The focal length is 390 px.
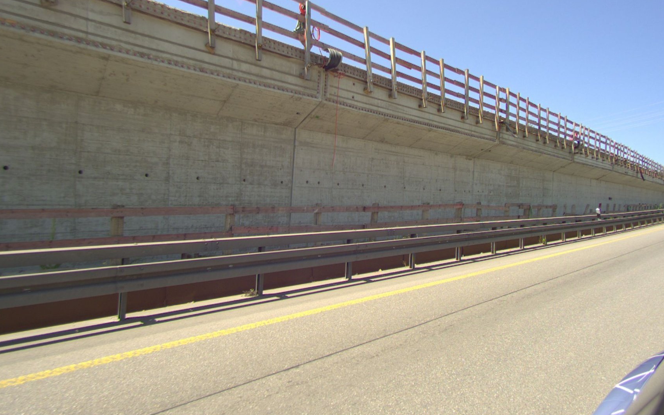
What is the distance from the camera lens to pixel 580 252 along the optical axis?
457 inches

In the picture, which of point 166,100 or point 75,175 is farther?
point 166,100

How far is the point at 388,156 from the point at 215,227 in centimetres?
664

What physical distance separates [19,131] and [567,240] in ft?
56.3

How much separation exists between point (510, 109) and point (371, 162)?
7.87 m

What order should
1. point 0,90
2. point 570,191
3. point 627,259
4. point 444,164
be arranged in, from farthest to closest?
point 570,191
point 444,164
point 627,259
point 0,90

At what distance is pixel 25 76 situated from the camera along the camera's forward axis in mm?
6446

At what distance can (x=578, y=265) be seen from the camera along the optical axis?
906cm

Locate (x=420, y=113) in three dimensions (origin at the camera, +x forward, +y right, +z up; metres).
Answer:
(12.77, 2.89, 2.99)

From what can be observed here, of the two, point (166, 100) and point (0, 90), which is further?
point (166, 100)

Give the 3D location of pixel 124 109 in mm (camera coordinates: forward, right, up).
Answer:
(7664, -4223, 1926)

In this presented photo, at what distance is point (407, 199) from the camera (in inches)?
556

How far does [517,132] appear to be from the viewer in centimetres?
1781

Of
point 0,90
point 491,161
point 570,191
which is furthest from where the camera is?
point 570,191

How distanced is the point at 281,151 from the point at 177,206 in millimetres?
3084

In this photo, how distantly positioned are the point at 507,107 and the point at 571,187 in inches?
507

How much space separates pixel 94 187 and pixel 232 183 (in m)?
2.98

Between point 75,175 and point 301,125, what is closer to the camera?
point 75,175

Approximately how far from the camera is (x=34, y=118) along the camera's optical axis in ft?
21.9

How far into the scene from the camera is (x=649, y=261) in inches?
386

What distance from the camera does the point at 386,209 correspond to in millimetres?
10958

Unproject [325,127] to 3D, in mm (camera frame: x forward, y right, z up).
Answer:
(11104, -202, 2214)

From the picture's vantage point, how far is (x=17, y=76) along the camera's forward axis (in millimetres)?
6400
